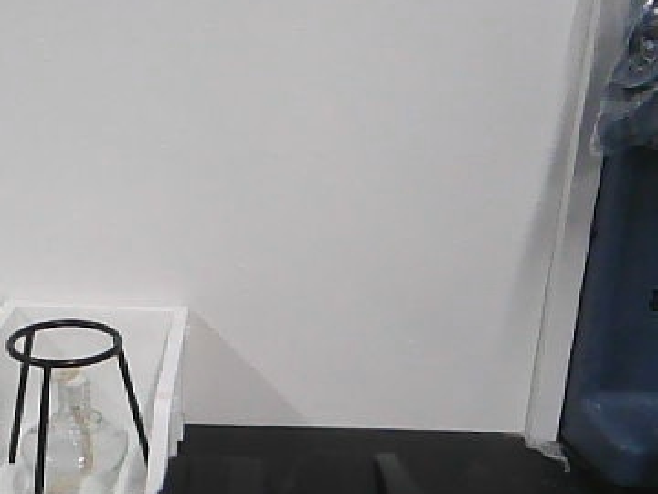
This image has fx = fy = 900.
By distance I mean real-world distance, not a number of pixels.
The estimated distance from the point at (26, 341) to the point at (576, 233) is 45 cm.
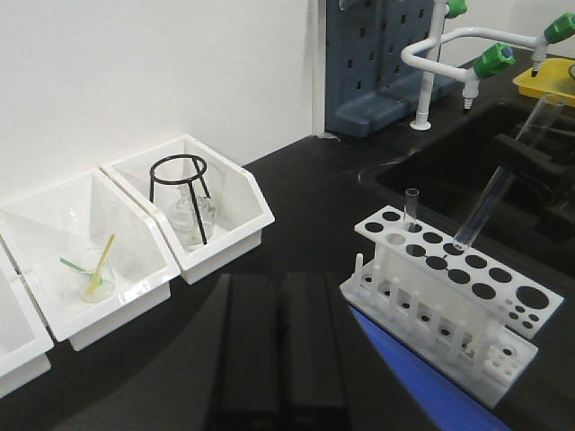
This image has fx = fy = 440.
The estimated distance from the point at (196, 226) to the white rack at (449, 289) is 35 cm.
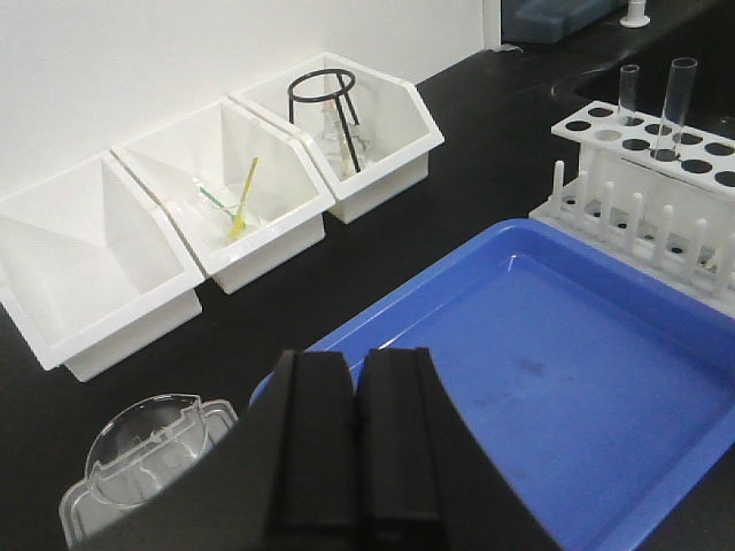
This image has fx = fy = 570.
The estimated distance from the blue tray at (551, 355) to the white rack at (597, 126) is 23 cm.
